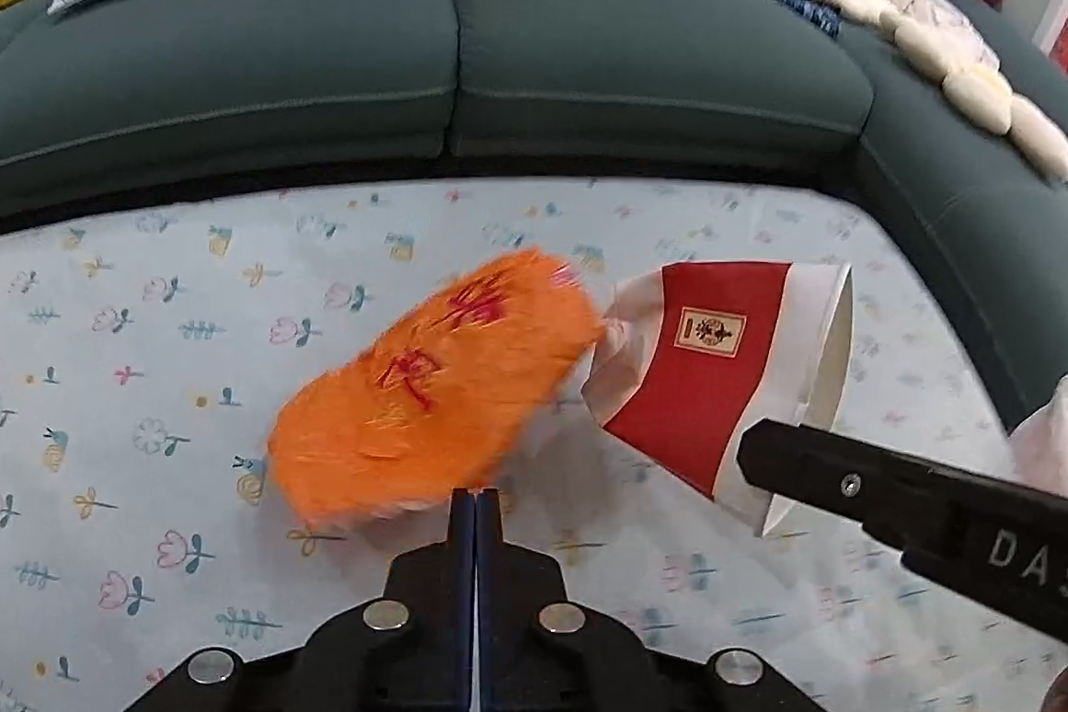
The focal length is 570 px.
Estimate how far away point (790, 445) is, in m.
0.13
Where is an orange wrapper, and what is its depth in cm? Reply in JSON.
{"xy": [409, 425], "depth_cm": 19.1}
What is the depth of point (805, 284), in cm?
15.4
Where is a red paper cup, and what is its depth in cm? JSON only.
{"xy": [706, 350], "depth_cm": 17.3}
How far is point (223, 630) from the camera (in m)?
0.17
